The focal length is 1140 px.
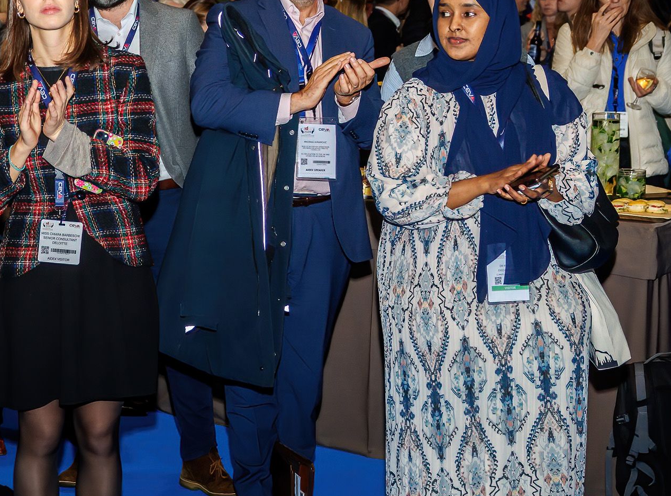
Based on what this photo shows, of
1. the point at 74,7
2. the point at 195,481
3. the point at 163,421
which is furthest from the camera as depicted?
the point at 163,421

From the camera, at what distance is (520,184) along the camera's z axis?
2.60 metres

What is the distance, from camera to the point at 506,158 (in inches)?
109

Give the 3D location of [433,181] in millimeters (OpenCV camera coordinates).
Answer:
(231, -158, 2742)

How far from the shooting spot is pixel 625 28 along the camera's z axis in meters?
4.63

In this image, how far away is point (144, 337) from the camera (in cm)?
276

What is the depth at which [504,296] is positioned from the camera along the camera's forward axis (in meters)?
2.69

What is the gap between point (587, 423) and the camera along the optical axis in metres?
3.64

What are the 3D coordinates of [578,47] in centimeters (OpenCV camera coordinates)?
(98, -81, 471)

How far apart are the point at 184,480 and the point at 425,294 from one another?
5.09 feet

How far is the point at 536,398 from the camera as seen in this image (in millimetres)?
2732

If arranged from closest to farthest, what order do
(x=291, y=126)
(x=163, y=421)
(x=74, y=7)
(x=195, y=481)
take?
1. (x=74, y=7)
2. (x=291, y=126)
3. (x=195, y=481)
4. (x=163, y=421)

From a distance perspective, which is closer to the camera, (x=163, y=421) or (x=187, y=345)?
(x=187, y=345)

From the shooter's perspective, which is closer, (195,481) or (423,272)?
(423,272)

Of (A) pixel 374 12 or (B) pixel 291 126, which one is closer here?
(B) pixel 291 126

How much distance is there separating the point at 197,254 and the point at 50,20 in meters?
0.83

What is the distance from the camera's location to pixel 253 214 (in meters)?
3.24

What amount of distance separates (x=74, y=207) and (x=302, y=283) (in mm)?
885

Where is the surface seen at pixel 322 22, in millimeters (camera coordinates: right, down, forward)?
(-40, -680, 3465)

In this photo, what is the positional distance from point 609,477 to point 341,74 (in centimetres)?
160

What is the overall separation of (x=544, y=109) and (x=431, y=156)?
0.31 meters

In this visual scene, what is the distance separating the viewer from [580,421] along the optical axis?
9.17ft

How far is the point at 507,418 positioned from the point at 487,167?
0.60m
